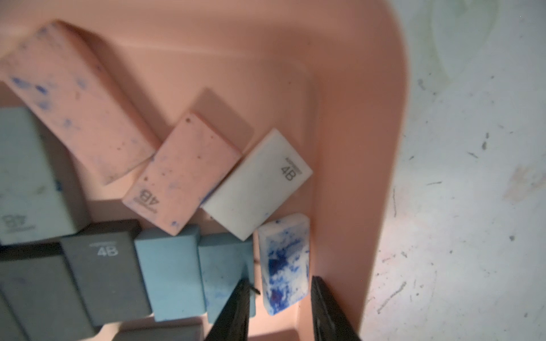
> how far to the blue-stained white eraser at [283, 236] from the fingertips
2.5cm
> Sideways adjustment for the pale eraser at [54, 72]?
left: 7.1cm
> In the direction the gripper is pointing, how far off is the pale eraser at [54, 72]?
0.5cm
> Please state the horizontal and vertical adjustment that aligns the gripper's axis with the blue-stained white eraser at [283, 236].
right: 0.3cm, then up: 2.4cm
